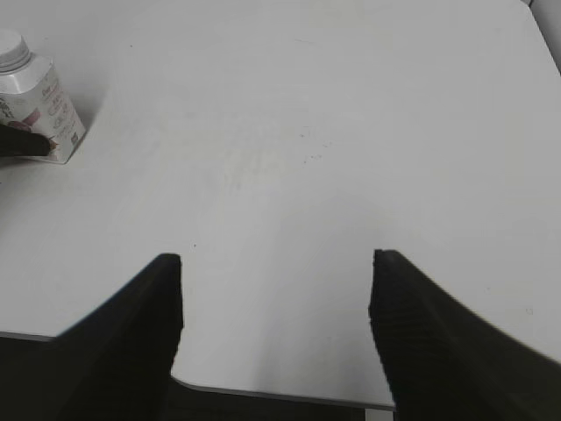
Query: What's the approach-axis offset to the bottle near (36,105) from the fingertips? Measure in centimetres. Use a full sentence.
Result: For the fingertips to be even with the bottle near (36,105), the arm must advance 29 centimetres.
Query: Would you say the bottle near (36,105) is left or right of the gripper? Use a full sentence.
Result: Horizontally, the bottle near (36,105) is offset from the gripper to the left.
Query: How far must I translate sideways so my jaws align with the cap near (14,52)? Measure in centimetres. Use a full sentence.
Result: I need to move sideways to line up with the cap near (14,52), and the move is 22 centimetres left.
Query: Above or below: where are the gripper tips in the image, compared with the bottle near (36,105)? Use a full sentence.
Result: In the image, the gripper tips are below the bottle near (36,105).
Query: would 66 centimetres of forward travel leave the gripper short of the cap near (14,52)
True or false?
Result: False.
